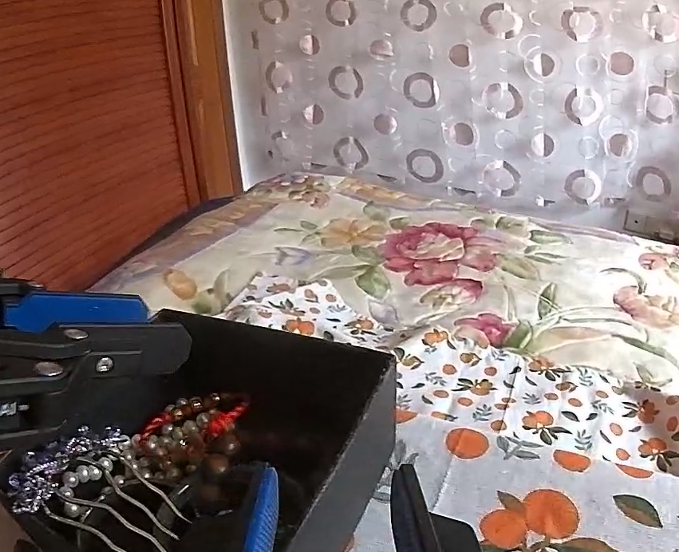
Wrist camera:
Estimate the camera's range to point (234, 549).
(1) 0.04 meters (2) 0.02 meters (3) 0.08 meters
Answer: 3
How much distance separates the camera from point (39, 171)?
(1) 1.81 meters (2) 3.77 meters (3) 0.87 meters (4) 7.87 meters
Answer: 3
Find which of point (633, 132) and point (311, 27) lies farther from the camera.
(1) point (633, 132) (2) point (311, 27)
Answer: 2
